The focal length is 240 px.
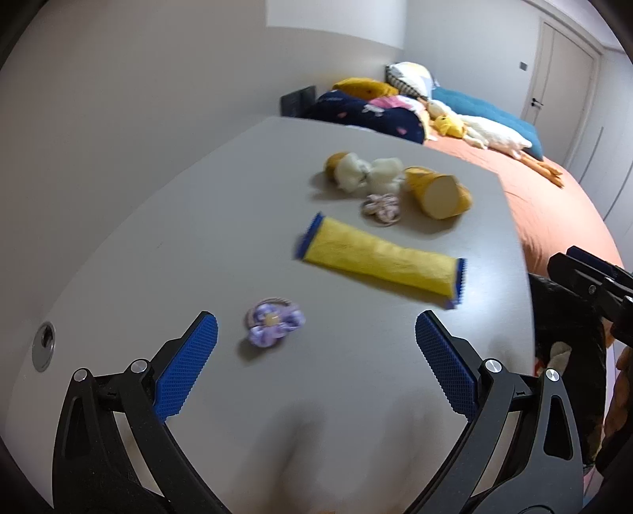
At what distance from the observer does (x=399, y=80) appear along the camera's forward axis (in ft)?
4.475

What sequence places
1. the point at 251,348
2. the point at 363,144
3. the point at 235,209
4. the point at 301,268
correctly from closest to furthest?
the point at 251,348, the point at 301,268, the point at 235,209, the point at 363,144

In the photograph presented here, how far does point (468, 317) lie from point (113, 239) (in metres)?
0.403

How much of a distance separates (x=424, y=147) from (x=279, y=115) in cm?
33.8

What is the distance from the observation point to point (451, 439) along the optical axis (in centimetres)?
11.4

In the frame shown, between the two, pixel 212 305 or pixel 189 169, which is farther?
pixel 189 169

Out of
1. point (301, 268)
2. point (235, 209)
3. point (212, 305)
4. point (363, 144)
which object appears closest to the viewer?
point (212, 305)

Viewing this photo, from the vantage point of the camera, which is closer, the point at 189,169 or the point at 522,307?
the point at 522,307

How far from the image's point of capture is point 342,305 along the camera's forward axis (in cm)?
18.9

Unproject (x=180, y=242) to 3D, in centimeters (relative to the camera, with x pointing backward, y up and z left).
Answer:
(-22.9, 0.9, 14.5)

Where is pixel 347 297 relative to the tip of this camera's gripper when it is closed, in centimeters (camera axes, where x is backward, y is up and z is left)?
(-6.3, -0.2, -2.4)

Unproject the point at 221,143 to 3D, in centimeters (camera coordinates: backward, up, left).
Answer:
(-38.5, 19.5, 17.4)

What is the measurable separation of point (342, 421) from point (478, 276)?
0.186m

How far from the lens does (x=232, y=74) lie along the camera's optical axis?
1.064 ft

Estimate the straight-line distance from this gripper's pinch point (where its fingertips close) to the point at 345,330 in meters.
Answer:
0.054

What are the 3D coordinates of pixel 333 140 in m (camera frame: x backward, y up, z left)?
(-0.391, 0.192, -0.026)

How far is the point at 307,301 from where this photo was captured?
0.625 ft

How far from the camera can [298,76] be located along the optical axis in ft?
1.651

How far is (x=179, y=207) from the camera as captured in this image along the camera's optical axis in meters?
0.268

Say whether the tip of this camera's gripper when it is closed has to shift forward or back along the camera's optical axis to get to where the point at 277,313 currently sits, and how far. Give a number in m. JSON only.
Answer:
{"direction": "forward", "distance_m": 0.043}

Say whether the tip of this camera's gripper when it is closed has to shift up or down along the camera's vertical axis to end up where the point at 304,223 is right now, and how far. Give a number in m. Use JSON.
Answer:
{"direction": "up", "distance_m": 0.064}

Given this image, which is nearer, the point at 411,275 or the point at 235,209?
the point at 411,275

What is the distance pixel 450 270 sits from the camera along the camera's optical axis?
0.619ft

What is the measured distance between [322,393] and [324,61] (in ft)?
2.621

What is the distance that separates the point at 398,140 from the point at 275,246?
33.1cm

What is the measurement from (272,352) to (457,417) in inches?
5.75

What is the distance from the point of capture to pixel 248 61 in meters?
0.339
